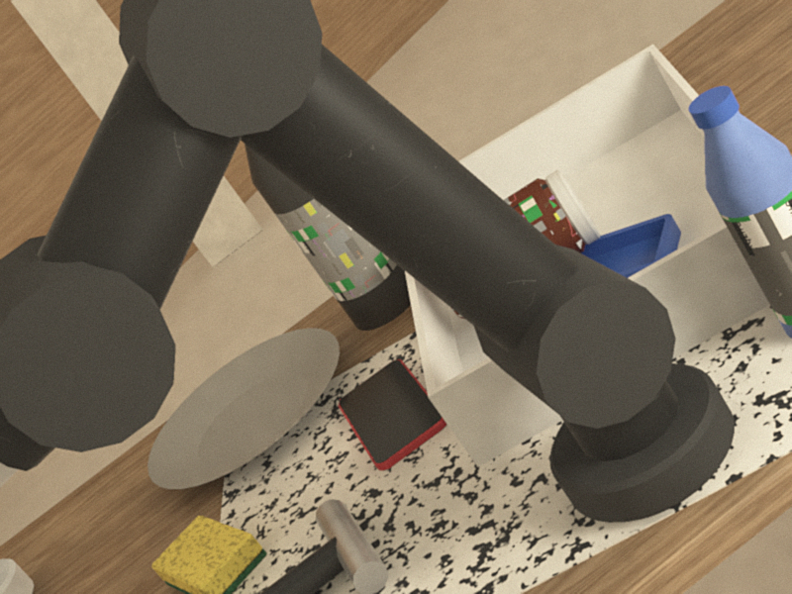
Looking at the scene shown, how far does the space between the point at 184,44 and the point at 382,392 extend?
561mm

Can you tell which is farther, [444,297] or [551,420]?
[551,420]

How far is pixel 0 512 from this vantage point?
146.63 inches

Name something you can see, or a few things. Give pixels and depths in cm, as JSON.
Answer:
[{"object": "sponge", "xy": [209, 558], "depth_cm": 113.7}, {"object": "hammer", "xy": [336, 556], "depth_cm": 104.7}]

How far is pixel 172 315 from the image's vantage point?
420.1 cm

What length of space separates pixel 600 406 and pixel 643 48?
3090 mm

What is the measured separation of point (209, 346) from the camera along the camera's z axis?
3.84 m

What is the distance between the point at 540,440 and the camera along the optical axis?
41.58 inches

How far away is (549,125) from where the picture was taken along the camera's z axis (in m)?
1.37

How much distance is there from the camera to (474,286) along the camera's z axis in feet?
2.78

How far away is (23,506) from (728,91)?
10.156ft

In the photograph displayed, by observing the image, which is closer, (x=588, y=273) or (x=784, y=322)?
(x=588, y=273)

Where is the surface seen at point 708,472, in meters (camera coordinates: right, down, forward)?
(0.204, 0.115, 0.904)

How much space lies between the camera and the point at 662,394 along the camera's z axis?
3.005ft

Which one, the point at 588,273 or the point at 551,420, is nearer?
the point at 588,273

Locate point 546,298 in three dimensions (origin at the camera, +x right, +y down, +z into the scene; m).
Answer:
(0.094, 0.001, 0.861)

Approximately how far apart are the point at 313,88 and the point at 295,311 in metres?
2.93

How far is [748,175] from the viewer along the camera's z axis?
906 mm
